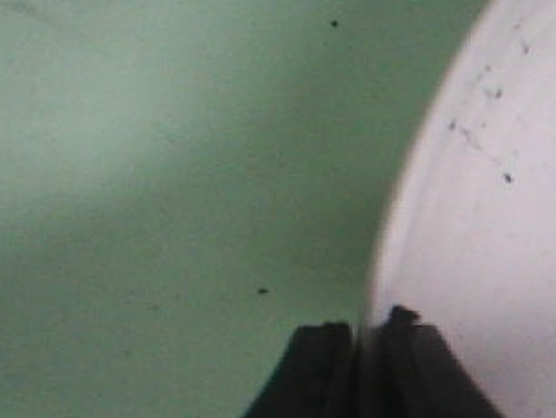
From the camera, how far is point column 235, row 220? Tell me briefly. 21.2 cm, roughly.
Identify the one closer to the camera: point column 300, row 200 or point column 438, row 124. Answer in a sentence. That would be point column 438, row 124.
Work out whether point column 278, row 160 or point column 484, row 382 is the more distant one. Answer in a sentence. My answer is point column 278, row 160.
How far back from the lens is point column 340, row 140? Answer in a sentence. It's about 22.2 cm away.
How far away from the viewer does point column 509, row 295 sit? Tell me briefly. Estimated at 15.6 cm.
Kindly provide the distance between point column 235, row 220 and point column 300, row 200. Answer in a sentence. I get 1.7 cm.
